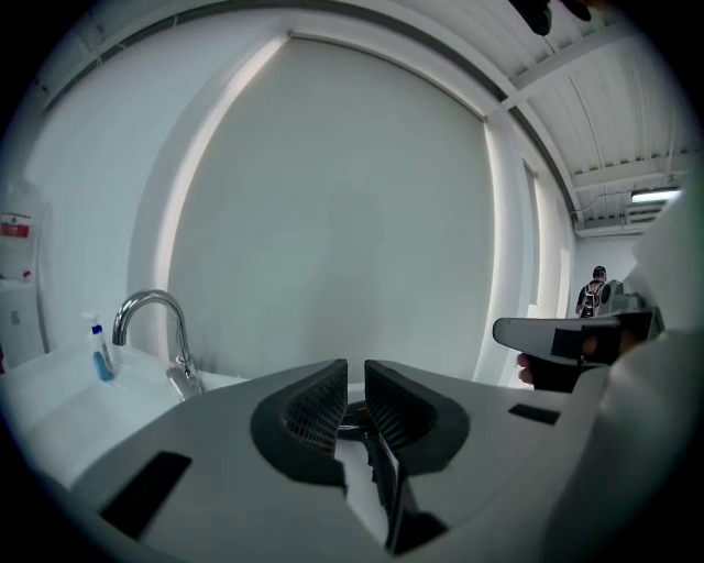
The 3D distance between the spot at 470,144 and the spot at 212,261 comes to 1.43 meters.
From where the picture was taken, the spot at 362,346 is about 0.58 meters away.
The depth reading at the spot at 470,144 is 0.72 meters.
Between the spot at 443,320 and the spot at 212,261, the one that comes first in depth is the spot at 212,261.
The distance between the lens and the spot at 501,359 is 0.74 meters.
